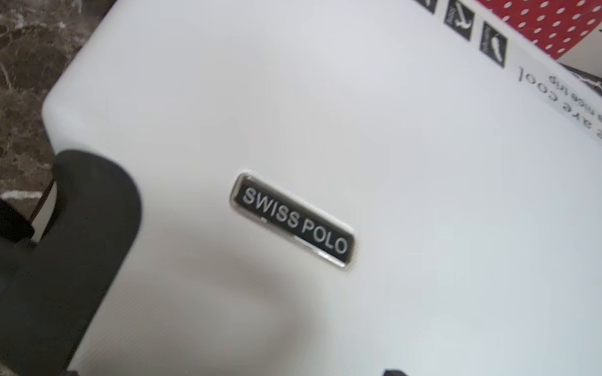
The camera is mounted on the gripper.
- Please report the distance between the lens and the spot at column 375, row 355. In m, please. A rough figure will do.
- ~0.14 metres
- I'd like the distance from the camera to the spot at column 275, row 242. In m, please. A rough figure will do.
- ~0.13 metres
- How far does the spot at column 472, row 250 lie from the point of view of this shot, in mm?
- ~177 millimetres
